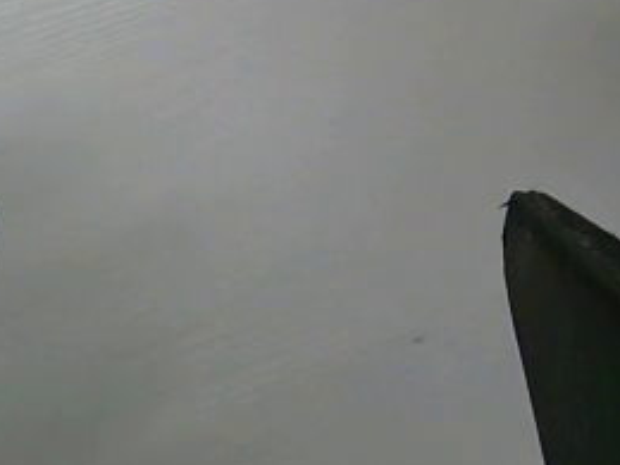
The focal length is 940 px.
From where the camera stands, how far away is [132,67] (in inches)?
14.99

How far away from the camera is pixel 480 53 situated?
0.422 meters

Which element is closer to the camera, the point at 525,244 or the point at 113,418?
the point at 525,244

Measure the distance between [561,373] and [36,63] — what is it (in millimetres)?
297

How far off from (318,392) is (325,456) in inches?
1.07

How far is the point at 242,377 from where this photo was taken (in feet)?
1.315

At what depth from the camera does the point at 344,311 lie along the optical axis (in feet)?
1.350

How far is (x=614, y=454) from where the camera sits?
10.6 cm

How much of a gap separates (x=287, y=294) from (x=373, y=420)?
67 millimetres

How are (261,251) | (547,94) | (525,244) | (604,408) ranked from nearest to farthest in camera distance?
(604,408)
(525,244)
(261,251)
(547,94)

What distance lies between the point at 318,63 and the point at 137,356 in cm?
14.5

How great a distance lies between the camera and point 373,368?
41.6 cm

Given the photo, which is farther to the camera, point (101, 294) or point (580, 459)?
point (101, 294)

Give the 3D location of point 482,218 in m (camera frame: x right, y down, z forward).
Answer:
(0.077, -0.007, 0.427)

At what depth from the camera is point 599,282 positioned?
10.6cm

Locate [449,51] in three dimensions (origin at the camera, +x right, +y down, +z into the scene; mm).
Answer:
(63, -82, 418)

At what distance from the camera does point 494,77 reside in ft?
1.393

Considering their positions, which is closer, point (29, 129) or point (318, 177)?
point (29, 129)

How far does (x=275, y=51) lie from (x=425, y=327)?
0.452 ft

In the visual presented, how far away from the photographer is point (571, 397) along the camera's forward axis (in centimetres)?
12.0

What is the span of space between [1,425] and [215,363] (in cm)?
8.8

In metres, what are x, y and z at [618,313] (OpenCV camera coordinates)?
(0.032, 0.008, 0.101)

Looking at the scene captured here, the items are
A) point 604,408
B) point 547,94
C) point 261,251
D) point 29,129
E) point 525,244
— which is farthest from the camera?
point 547,94
